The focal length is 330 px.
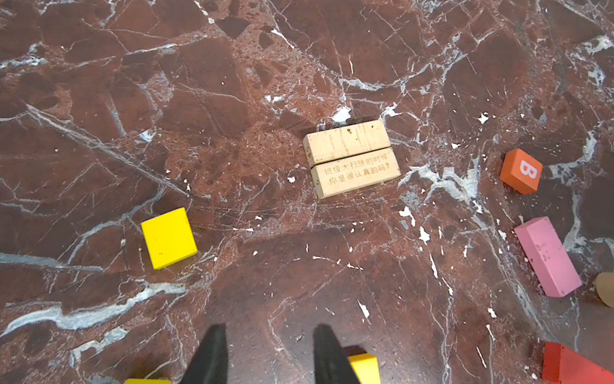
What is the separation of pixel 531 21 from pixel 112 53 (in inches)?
18.75

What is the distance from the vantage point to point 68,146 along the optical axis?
0.237 meters

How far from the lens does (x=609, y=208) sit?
38.2 cm

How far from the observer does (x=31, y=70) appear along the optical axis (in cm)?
23.8

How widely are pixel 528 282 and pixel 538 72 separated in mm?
226

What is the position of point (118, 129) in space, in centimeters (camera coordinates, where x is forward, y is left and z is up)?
(25.0, 15.3, 4.7)

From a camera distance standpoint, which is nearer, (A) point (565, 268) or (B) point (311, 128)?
(B) point (311, 128)

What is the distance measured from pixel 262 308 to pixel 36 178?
192 mm

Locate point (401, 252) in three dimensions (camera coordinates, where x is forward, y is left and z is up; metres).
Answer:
(0.302, -0.079, -0.047)

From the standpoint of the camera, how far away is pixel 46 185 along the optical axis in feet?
0.747

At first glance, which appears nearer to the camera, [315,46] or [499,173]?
[315,46]

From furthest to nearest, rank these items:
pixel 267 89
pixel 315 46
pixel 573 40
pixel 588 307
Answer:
pixel 573 40 → pixel 588 307 → pixel 315 46 → pixel 267 89

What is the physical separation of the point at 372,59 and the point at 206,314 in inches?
10.59

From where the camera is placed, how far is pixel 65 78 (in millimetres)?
245

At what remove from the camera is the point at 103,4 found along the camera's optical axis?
26.5cm

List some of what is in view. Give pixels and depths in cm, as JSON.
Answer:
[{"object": "orange-red cube", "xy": [521, 171], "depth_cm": 33.9}]

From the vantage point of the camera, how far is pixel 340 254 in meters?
0.285

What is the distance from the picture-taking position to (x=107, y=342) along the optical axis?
223mm
